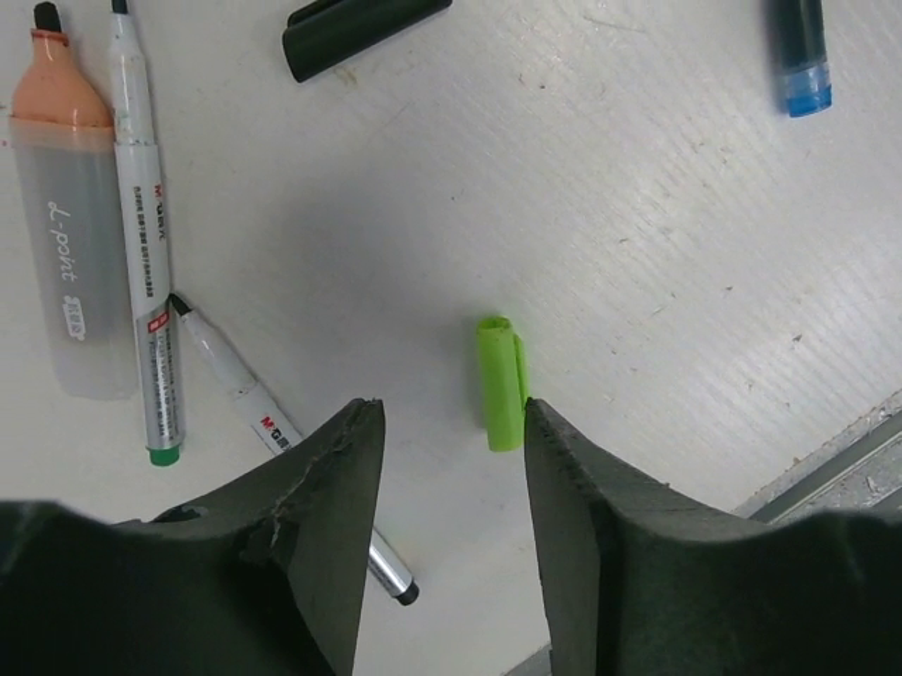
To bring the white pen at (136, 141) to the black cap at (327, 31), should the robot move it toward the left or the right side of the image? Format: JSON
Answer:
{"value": "right"}
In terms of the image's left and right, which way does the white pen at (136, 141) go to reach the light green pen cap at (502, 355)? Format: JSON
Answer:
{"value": "right"}
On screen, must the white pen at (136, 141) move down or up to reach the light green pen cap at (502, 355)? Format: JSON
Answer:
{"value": "down"}
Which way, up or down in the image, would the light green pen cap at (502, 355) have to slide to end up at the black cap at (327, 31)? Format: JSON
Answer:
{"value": "up"}
